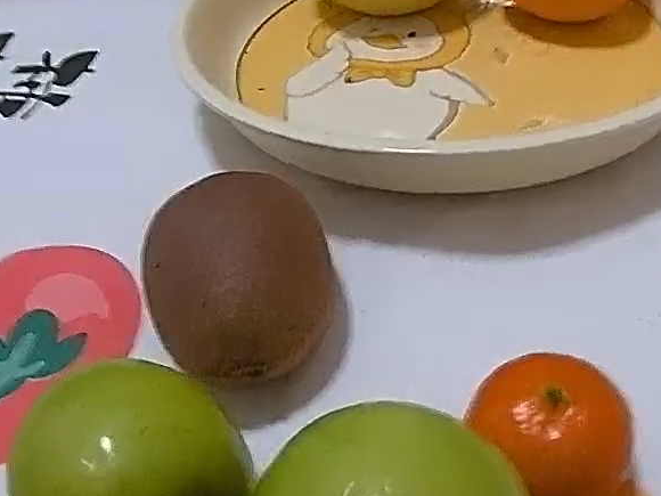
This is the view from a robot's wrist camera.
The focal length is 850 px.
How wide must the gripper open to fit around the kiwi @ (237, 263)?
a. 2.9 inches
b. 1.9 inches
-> b. 1.9 inches
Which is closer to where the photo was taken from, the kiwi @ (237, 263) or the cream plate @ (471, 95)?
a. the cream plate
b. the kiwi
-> b. the kiwi
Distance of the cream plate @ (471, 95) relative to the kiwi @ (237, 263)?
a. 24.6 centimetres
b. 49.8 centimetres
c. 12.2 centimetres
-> c. 12.2 centimetres
